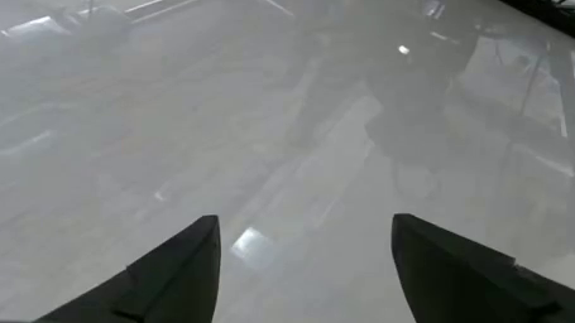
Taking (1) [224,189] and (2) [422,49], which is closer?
(1) [224,189]

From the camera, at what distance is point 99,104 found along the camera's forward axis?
0.681 ft

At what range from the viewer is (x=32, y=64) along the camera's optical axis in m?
0.210

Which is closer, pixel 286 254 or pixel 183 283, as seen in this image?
pixel 183 283

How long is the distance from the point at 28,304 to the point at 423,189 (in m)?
0.207

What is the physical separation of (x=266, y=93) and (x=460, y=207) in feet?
0.450

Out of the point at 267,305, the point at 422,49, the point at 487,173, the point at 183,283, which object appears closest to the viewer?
the point at 183,283

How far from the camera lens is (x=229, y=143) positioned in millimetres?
220

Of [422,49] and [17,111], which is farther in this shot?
[422,49]

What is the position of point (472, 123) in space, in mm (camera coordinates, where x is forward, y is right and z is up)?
(325, 143, 30)

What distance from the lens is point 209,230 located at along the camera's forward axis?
0.305 feet

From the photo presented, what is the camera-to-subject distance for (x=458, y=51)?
1.370 ft

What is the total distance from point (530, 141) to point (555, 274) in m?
0.134

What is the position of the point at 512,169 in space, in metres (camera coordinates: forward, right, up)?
(0.297, 0.159, -0.006)

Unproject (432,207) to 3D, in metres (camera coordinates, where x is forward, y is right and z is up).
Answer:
(0.240, 0.083, -0.027)

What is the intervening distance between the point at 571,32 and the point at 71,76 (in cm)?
63.9

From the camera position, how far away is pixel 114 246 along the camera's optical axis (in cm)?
15.9

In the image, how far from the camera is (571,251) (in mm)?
255

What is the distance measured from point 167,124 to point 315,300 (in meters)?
0.117

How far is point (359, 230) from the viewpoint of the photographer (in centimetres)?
20.9

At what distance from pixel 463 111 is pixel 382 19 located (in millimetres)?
135

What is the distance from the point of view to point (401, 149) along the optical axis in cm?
26.8

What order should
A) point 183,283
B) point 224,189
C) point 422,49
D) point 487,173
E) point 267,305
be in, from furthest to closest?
point 422,49
point 487,173
point 224,189
point 267,305
point 183,283
